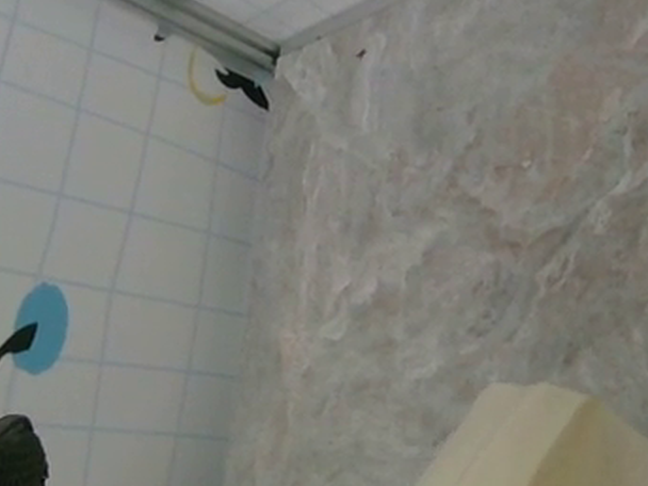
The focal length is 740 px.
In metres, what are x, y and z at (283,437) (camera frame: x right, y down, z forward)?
(-0.037, 0.184, 0.718)

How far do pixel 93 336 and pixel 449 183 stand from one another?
0.385 m

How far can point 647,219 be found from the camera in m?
0.494

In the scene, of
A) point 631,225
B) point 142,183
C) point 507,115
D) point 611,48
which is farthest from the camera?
point 142,183

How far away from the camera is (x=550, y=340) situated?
529 millimetres

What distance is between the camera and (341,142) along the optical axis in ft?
2.490

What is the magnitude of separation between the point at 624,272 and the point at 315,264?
0.327m

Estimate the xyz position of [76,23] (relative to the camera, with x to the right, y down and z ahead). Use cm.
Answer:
(-26.2, -23.3, 78.0)

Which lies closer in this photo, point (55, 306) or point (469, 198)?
point (469, 198)

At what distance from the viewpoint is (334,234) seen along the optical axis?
732 millimetres

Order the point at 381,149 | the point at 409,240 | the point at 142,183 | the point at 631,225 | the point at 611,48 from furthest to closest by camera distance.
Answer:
the point at 142,183, the point at 381,149, the point at 409,240, the point at 611,48, the point at 631,225

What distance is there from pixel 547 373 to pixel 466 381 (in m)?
0.072

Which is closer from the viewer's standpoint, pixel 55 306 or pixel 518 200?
pixel 518 200

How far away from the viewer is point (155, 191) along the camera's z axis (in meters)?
0.824

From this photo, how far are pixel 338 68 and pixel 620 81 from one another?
340mm

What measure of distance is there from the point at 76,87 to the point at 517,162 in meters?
0.464

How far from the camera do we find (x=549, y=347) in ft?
1.734

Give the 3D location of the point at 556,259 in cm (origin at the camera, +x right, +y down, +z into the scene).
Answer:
(17.3, 1.2, 54.0)

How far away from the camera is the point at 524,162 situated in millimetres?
581

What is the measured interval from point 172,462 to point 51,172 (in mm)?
323

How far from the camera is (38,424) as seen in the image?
70.9 cm

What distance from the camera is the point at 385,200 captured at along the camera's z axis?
69.0 centimetres
